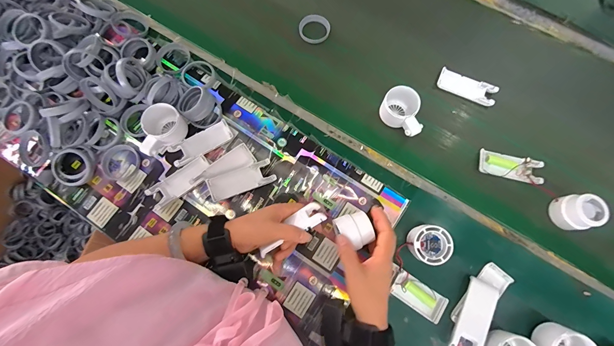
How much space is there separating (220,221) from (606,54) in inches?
30.03

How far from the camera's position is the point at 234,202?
47.4 cm

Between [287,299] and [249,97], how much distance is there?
34.6cm

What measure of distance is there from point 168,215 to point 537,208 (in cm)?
61.6

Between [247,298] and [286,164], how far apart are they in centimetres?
22.9

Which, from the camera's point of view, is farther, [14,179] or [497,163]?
[14,179]

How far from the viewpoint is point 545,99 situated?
0.542 m

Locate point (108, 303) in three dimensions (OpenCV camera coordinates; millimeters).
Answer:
(-159, 104, 230)

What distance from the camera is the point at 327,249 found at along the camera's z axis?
0.453 m

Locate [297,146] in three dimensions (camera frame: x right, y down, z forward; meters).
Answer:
(-0.015, -0.045, 0.491)

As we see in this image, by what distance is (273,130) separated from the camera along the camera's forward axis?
1.627 feet

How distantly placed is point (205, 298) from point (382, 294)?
21.5 centimetres

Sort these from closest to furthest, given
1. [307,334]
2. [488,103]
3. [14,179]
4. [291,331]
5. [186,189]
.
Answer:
1. [291,331]
2. [307,334]
3. [186,189]
4. [488,103]
5. [14,179]

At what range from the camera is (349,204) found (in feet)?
1.540

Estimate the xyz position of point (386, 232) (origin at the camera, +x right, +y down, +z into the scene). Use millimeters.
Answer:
(111, 83, 401)

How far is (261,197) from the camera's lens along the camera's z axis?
47.6 cm

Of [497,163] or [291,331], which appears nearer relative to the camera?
[291,331]

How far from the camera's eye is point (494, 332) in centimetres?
40.2

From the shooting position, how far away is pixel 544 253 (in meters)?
0.451

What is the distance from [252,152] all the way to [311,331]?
11.55 inches

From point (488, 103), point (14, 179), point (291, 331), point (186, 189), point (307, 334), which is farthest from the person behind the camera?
point (14, 179)

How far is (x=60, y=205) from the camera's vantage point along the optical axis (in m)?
1.093

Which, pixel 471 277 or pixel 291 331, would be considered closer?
pixel 291 331
